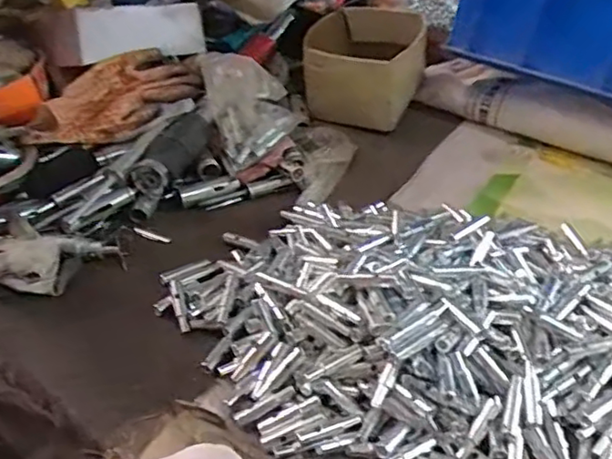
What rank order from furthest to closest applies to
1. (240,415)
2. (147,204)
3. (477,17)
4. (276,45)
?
(276,45), (477,17), (147,204), (240,415)

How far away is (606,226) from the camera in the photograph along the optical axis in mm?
685

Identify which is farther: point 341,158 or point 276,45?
point 276,45

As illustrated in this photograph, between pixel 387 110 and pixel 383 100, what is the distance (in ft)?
0.057

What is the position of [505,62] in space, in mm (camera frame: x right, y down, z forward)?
(241, -201, 757)

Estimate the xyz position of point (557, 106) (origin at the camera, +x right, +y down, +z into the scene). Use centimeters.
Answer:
(31.9, -15.6, 79.6)

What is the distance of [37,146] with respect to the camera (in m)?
0.663

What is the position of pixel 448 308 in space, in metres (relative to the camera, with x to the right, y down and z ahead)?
(0.116, 0.064, 0.511)

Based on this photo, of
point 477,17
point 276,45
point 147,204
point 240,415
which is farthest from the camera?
point 276,45

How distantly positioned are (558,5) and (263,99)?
352 mm

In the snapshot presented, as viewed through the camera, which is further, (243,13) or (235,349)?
(243,13)

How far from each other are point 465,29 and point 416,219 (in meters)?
0.278

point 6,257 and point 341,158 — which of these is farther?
point 341,158

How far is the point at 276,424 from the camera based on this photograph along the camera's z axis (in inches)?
18.72

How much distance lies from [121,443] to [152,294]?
6.32 inches

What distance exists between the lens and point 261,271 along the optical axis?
1.818ft

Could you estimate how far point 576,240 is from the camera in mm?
655

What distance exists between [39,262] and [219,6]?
1.368ft

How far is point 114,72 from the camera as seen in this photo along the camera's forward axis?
0.711 metres

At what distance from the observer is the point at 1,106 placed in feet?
2.129

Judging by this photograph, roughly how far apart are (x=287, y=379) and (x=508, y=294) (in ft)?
0.646

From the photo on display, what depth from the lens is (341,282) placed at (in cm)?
53.3

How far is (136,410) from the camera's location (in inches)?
19.55
